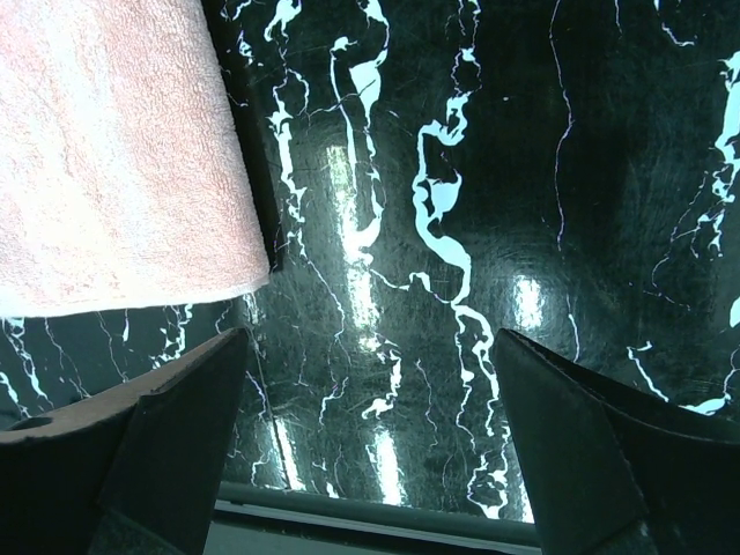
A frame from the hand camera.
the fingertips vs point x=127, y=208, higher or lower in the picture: lower
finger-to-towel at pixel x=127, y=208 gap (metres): 0.165
